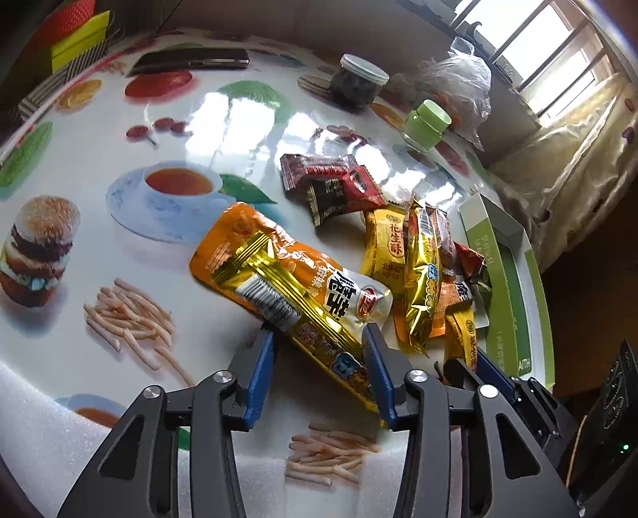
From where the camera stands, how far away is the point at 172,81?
0.181 metres

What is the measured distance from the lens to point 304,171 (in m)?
0.168

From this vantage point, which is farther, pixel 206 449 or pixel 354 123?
pixel 354 123

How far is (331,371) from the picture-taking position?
0.118 metres

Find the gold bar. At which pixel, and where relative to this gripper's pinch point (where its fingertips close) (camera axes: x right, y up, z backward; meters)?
[295, 302], offset (-0.010, 0.018, 0.014)

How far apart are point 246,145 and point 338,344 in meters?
0.165

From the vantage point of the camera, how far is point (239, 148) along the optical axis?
6.81 inches

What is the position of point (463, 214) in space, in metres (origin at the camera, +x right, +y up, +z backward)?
(0.177, 0.064, -0.254)

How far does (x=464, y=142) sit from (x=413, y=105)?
0.497ft

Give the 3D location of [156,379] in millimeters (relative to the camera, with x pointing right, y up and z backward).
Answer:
(-82, -57, -96)

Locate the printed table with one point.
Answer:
[119, 151]

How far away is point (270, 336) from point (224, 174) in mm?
121

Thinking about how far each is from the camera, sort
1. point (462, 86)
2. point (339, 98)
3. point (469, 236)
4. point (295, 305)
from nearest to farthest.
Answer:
point (295, 305) < point (469, 236) < point (339, 98) < point (462, 86)

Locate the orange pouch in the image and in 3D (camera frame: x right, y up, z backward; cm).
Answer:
[245, 234], at (-3.8, 1.7, -12.5)

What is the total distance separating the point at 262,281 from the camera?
0.115 m

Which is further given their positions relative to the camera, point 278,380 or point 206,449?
point 278,380

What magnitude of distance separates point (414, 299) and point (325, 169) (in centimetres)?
11.1

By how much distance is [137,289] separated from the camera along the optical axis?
0.109 m

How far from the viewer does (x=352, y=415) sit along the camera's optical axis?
0.127 m

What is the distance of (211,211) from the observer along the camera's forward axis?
0.471 ft
